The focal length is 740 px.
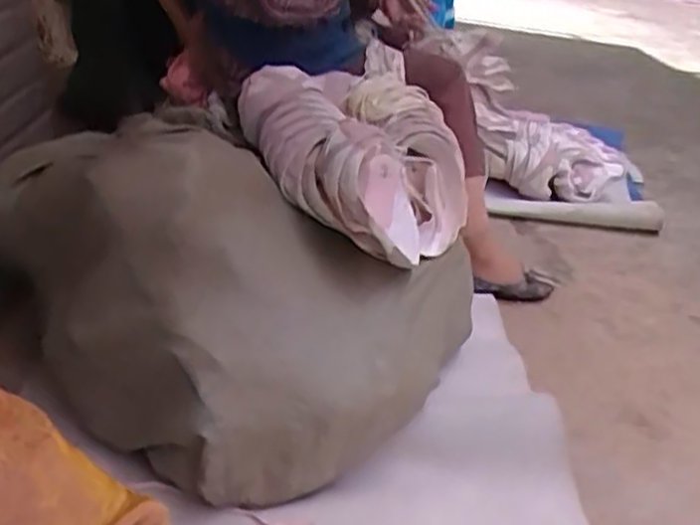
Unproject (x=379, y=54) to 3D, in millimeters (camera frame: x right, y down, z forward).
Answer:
(53, -376, 1336)

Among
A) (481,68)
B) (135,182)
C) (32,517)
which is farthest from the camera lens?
(481,68)

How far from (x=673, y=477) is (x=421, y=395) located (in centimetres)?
40.8

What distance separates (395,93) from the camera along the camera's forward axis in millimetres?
1242

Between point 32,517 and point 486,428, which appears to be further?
point 486,428

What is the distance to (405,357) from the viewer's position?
41.00 inches

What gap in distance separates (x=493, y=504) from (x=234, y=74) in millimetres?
805

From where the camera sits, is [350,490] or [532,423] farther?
[532,423]

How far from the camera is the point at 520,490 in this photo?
101.3cm

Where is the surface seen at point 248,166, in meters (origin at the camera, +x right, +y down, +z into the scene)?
(-0.144, -0.136, 1.045)

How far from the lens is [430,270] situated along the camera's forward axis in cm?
114.0

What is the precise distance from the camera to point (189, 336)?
0.907m

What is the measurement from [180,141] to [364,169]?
0.830 feet

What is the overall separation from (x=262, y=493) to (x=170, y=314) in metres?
0.250

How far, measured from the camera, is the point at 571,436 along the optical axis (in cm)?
109.6

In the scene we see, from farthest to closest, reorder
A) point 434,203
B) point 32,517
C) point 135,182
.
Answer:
1. point 434,203
2. point 135,182
3. point 32,517

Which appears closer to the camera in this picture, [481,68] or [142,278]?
[142,278]

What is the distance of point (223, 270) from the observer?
3.046 ft

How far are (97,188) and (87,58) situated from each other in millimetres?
1004

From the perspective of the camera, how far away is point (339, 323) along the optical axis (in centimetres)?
98.9

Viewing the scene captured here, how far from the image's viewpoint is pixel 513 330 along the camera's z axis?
1.382 meters

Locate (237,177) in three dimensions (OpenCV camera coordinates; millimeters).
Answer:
(-149, -112, 979)

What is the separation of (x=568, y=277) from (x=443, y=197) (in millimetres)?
503
